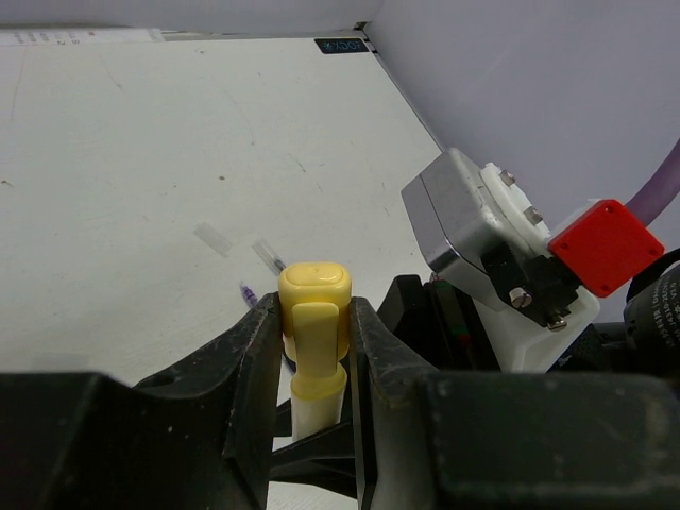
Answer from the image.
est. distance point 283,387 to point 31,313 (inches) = 9.1
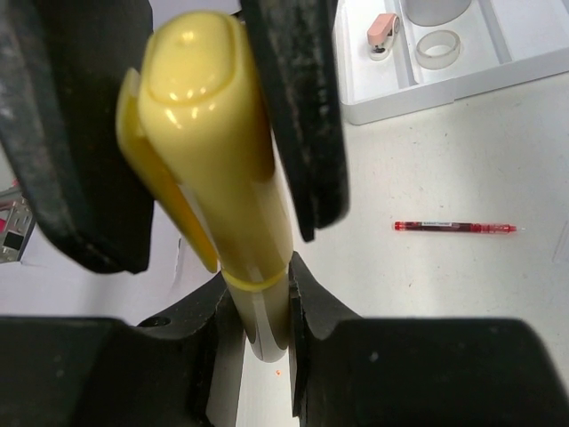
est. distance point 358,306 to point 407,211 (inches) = 4.8
